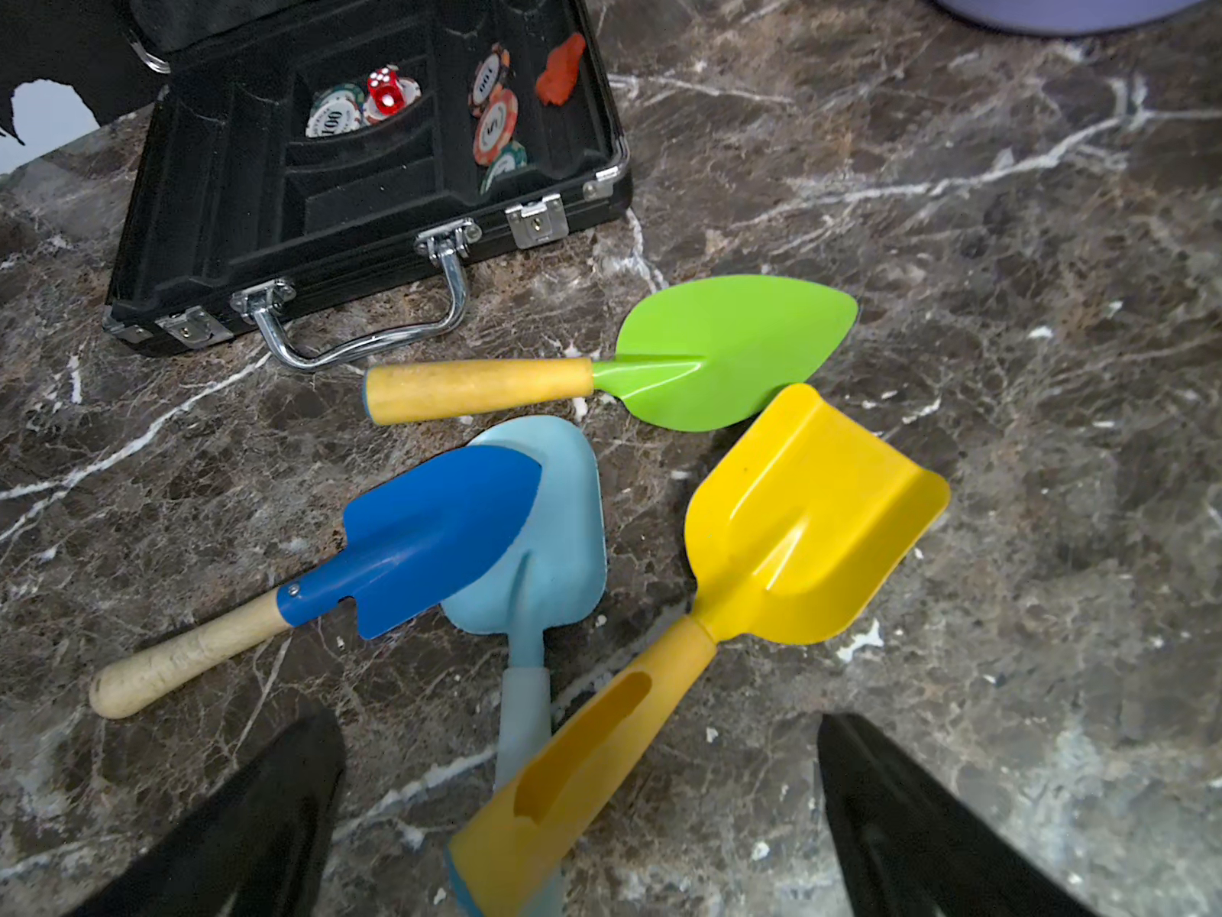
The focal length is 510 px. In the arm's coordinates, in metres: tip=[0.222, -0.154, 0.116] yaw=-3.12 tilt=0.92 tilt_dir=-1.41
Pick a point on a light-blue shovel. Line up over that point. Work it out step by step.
Light-blue shovel: pixel (562, 549)
Spot straight below the gripper: (618, 720)
Gap right in the picture: about -0.024 m
Gap up in the picture: about 0.058 m
Picture right, in the arm's axes = (cos(yaw), sin(yaw)) = (cos(-3.12), sin(-3.12)) = (-1.000, -0.022)
Picture up, in the arm's axes = (-sin(yaw), cos(yaw)) = (0.022, -1.000)
Move = gap right * picture right + gap up * picture up = -0.024 * (-1.000, -0.022) + 0.058 * (0.022, -1.000) = (0.025, -0.057) m
Goal = tip + move = (0.222, -0.154) + (0.025, -0.057) = (0.247, -0.211) m
Length of the move = sqrt(0.025^2 + (-0.057)^2) = 0.062 m
Lined up before the move (within 0.02 m)? 0.062 >= 0.02, so no
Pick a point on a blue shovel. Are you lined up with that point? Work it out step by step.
Blue shovel: pixel (427, 531)
Spot straight below the gripper: (618, 720)
Gap right in the picture: about -0.081 m
Gap up in the picture: about 0.067 m
Picture right, in the arm's axes = (cos(yaw), sin(yaw)) = (cos(-3.12), sin(-3.12)) = (-1.000, -0.022)
Picture up, in the arm's axes = (-sin(yaw), cos(yaw)) = (0.022, -1.000)
Move = gap right * picture right + gap up * picture up = -0.081 * (-1.000, -0.022) + 0.067 * (0.022, -1.000) = (0.082, -0.065) m
Goal = tip + move = (0.222, -0.154) + (0.082, -0.065) = (0.304, -0.219) m
Length of the move = sqrt(0.082^2 + (-0.065)^2) = 0.105 m
Lined up (within 0.02 m)? 0.105 >= 0.02, so no
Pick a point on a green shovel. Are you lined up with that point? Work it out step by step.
Green shovel: pixel (729, 348)
Spot straight below the gripper: (618, 720)
Gap right in the picture: about 0.053 m
Gap up in the picture: about 0.141 m
Picture right, in the arm's axes = (cos(yaw), sin(yaw)) = (cos(-3.12), sin(-3.12)) = (-1.000, -0.022)
Picture up, in the arm's axes = (-sin(yaw), cos(yaw)) = (0.022, -1.000)
Move = gap right * picture right + gap up * picture up = 0.053 * (-1.000, -0.022) + 0.141 * (0.022, -1.000) = (-0.050, -0.142) m
Goal = tip + move = (0.222, -0.154) + (-0.050, -0.142) = (0.172, -0.296) m
Length of the move = sqrt((-0.050)^2 + (-0.142)^2) = 0.151 m
Lined up (within 0.02 m)? 0.151 >= 0.02, so no
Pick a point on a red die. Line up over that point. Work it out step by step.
Red die: pixel (383, 89)
Spot straight below the gripper: (618, 720)
Gap right in the picture: about -0.133 m
Gap up in the picture: about 0.326 m
Picture right, in the arm's axes = (cos(yaw), sin(yaw)) = (cos(-3.12), sin(-3.12)) = (-1.000, -0.022)
Picture up, in the arm's axes = (-sin(yaw), cos(yaw)) = (0.022, -1.000)
Move = gap right * picture right + gap up * picture up = -0.133 * (-1.000, -0.022) + 0.326 * (0.022, -1.000) = (0.140, -0.323) m
Goal = tip + move = (0.222, -0.154) + (0.140, -0.323) = (0.362, -0.477) m
Length of the move = sqrt(0.140^2 + (-0.323)^2) = 0.352 m
Lined up before the move (within 0.02 m)? 0.352 >= 0.02, so no
